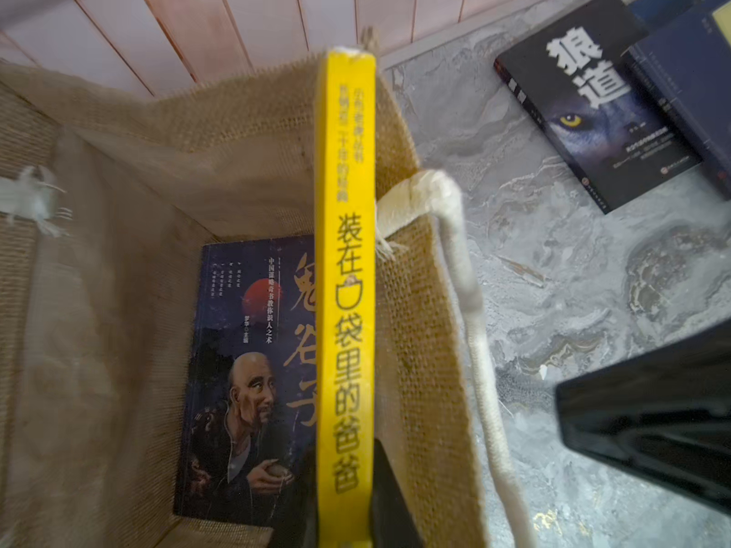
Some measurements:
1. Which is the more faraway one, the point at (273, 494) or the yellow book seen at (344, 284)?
The point at (273, 494).
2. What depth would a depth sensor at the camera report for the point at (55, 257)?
Approximately 5.4 inches.
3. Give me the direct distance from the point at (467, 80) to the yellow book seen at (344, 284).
Approximately 16.0 inches.
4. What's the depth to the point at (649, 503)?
Approximately 11.0 inches.
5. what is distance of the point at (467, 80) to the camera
Approximately 15.0 inches.
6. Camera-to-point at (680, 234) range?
Approximately 13.1 inches.
